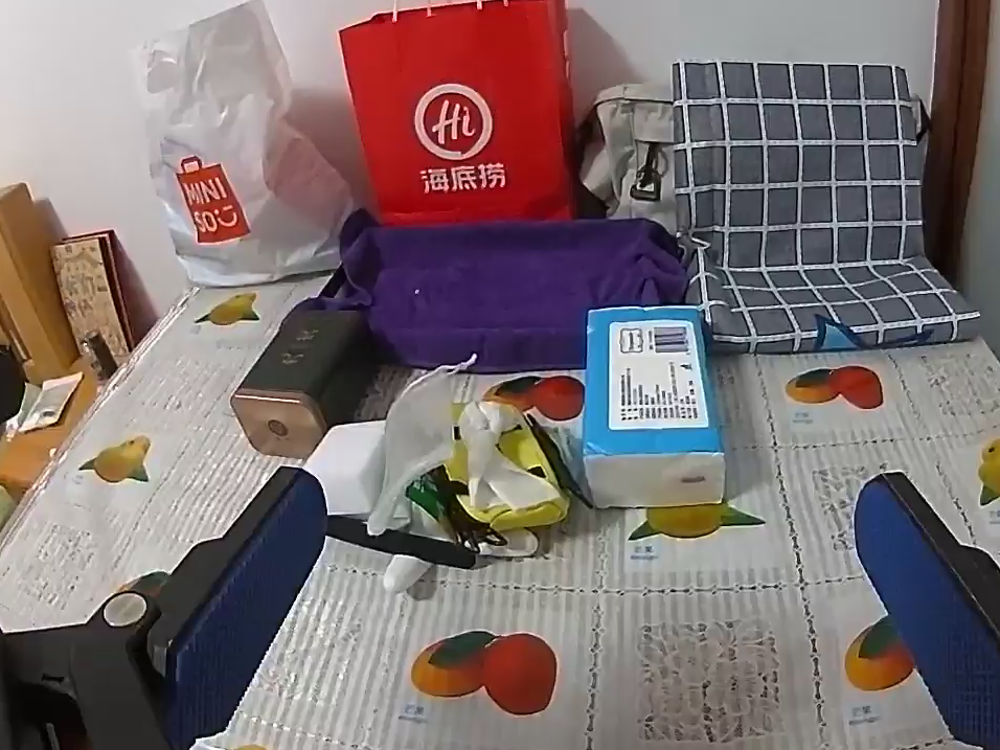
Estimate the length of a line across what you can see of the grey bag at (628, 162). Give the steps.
Real span ≈ 14.4 cm
Edges: (628, 84), (628, 217)
Apparent span = 217 - 84 = 133 px
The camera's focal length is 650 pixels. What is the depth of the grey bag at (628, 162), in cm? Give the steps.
Distance = focal length × real span / apparent span = 650 × 14.4 / 133 = 70.4 cm
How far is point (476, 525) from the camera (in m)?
0.362
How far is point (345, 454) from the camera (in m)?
0.401
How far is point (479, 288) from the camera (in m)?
0.661
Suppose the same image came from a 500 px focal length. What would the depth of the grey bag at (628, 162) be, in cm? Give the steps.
Distance = focal length × real span / apparent span = 500 × 14.4 / 133 = 54.1 cm
